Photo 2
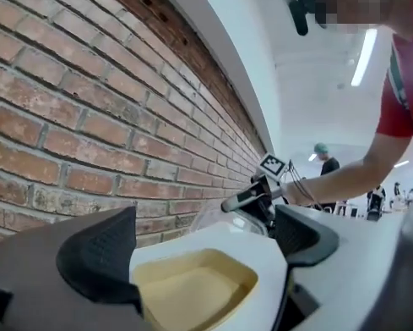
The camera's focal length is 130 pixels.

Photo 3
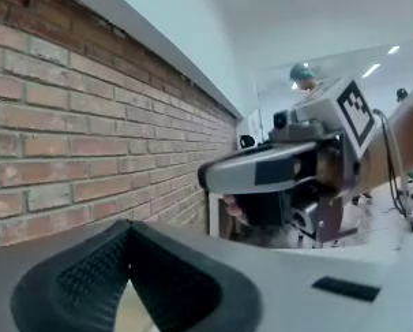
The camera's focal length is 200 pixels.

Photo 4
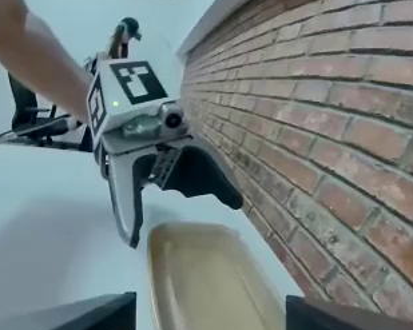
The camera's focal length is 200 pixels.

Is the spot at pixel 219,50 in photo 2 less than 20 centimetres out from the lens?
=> Nope.
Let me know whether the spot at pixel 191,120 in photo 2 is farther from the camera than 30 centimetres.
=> Yep.
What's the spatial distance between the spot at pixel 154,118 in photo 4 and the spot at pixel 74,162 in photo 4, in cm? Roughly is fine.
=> 33 centimetres.
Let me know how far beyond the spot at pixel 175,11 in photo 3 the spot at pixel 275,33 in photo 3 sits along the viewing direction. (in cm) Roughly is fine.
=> 215 centimetres.
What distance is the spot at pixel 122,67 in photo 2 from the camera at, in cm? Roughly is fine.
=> 22 centimetres.
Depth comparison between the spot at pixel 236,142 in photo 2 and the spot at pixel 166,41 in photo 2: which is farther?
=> The spot at pixel 236,142 in photo 2.
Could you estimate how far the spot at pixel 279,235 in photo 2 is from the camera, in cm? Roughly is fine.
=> 9 centimetres.
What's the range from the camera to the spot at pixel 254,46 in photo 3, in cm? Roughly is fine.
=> 302 centimetres.
